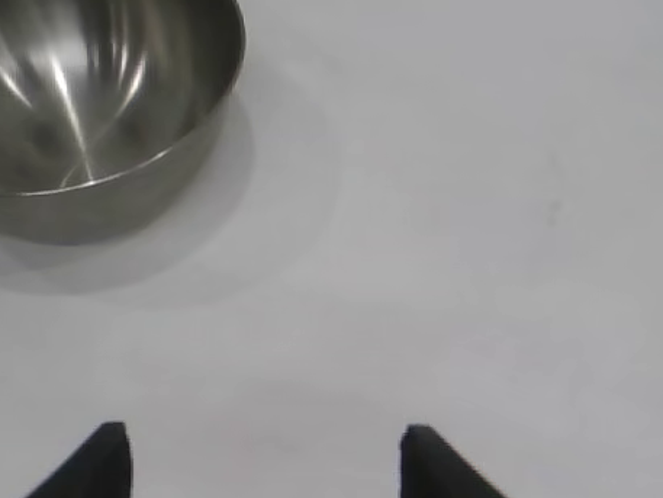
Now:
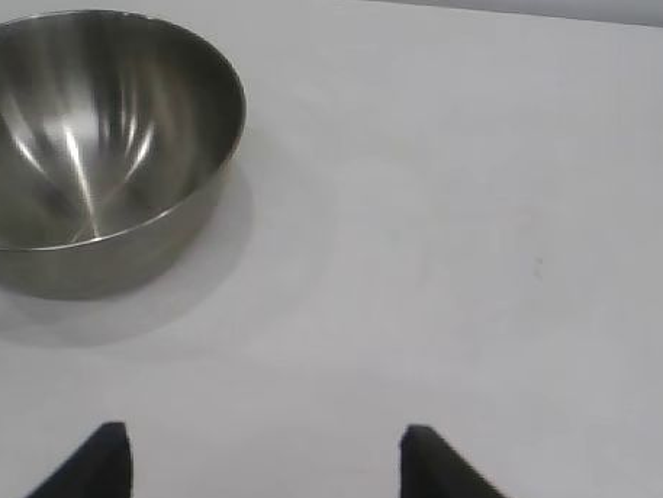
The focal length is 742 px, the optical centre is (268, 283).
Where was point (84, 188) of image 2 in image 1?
[74, 122]
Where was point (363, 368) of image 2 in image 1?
[370, 315]
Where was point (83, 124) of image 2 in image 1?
[71, 53]
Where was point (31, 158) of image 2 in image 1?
[16, 91]
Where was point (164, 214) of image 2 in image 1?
[161, 154]
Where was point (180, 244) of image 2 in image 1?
[178, 186]
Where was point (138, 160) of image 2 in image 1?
[131, 92]
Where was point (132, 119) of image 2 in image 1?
[124, 48]
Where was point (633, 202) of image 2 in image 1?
[653, 138]
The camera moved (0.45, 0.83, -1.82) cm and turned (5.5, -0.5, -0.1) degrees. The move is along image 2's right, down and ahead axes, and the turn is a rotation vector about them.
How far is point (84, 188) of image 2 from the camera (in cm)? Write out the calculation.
Same point in image 1: (74, 122)
Lens distortion: small
Corrected for the turn = (74, 122) rotated by (-5.5, 0.5, 0.1) degrees = (84, 195)
Disparity in y = 195 - 188 = 7 px, too small to triangulate
Depth ~ 48.5 cm
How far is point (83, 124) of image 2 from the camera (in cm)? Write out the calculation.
Same point in image 1: (71, 53)
Lens distortion: small
Corrected for the turn = (71, 53) rotated by (-5.5, 0.5, 0.1) degrees = (83, 129)
Disparity in y = 129 - 124 = 5 px, too small to triangulate
Depth ~ 50.4 cm
